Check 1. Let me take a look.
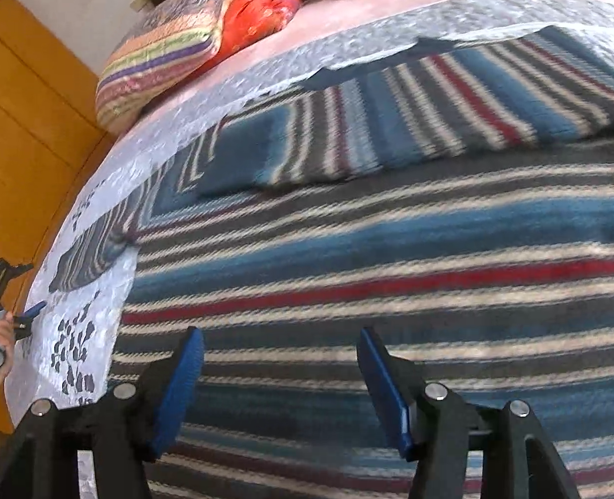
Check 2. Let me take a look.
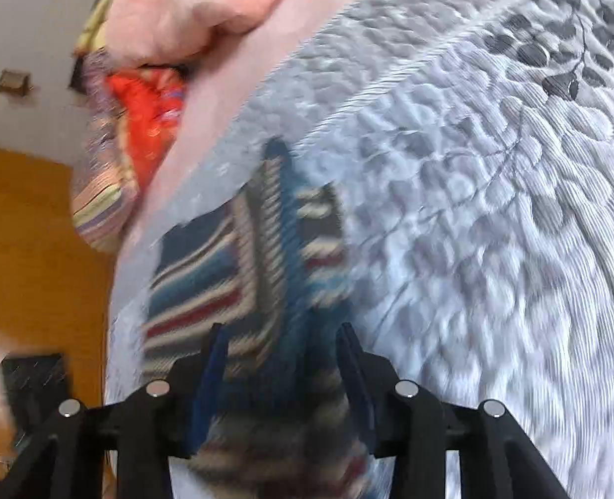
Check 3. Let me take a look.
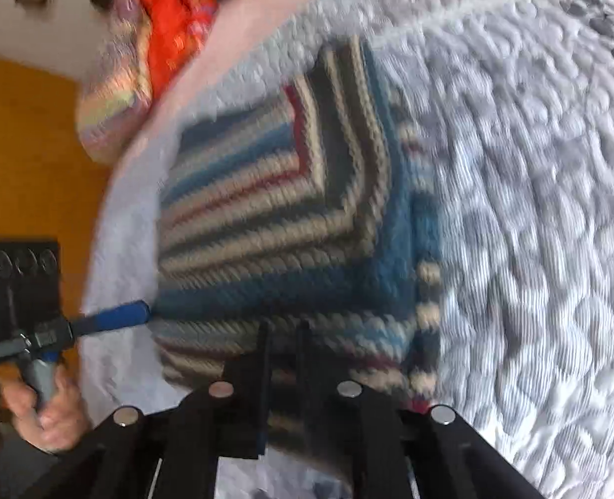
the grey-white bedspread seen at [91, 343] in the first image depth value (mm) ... 293
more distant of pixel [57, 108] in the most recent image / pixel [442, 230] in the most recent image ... pixel [57, 108] in the most recent image
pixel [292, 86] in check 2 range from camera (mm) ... 307
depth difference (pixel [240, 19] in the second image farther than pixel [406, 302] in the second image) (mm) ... 263
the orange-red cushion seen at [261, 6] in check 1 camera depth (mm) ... 596
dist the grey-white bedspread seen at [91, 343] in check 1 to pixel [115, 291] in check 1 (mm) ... 76
